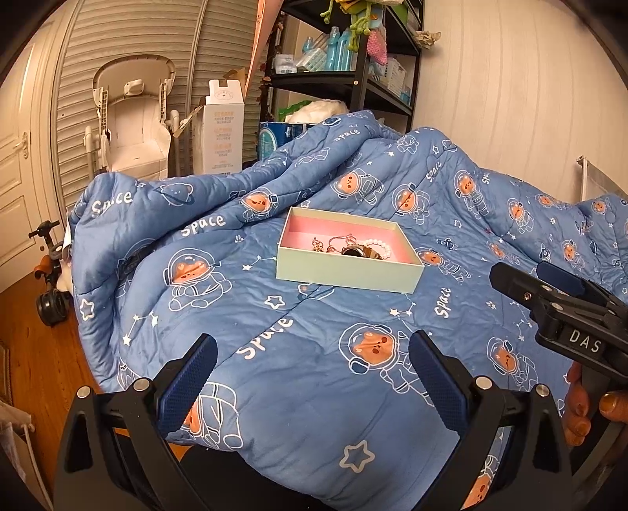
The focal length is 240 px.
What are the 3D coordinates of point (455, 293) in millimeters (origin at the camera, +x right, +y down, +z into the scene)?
(228, 45, 337)

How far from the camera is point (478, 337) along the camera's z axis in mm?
257

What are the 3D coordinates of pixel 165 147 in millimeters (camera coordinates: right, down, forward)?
(-757, -598, 953)

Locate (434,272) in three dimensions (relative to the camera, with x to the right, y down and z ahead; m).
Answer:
(0.209, 0.014, 0.379)

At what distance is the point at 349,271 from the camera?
309mm

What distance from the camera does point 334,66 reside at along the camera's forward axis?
2.309ft

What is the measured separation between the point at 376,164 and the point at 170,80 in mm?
1233

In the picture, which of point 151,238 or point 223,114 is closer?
point 151,238

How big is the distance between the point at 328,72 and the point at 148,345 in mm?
976

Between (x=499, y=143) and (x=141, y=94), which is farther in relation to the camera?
(x=499, y=143)

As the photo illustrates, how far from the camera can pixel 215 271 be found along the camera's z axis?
29.1 centimetres

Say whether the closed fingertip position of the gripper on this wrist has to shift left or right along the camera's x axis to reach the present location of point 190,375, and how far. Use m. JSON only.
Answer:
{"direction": "left", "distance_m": 0.048}

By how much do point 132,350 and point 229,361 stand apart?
13.3 cm

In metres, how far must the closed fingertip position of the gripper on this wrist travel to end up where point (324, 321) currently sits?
0.134

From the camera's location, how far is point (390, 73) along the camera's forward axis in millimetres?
861

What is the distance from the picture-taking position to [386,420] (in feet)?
0.525

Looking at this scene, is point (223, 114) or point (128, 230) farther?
point (223, 114)

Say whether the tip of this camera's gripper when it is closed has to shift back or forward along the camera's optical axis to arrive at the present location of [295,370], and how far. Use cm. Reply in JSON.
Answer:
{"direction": "forward", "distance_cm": 6.8}

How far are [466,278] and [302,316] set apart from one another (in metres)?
0.312

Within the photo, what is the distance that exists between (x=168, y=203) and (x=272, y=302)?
206 millimetres

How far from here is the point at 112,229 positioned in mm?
231

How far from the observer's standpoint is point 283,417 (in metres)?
0.158

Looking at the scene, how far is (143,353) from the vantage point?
0.670ft

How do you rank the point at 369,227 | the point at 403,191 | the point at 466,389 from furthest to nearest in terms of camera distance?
the point at 403,191, the point at 369,227, the point at 466,389

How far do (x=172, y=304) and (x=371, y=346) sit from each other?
22.3cm

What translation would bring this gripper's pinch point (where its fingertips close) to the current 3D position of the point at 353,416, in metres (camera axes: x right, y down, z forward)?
(0.032, 0.086, 0.033)

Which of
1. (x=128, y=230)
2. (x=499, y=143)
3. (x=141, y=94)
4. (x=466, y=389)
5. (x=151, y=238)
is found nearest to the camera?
(x=466, y=389)
